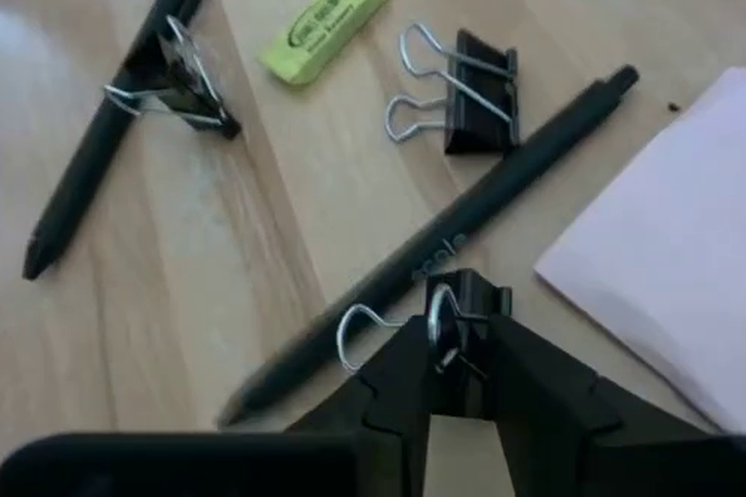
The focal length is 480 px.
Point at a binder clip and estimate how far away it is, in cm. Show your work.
Pixel: (478, 124)
Endpoints: (448, 153), (467, 31)
Span in the image = sqrt((467 - 448)^2 + (153 - 31)^2) = 123 px
Actual span ≈ 3.5 cm
Distance = focal length * actual span / span in the image = 480 * 3.5 / 123 = 13.7 cm
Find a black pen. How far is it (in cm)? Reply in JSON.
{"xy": [524, 162], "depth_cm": 12.9}
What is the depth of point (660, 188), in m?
0.120
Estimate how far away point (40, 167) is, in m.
0.183
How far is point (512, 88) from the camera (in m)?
0.140
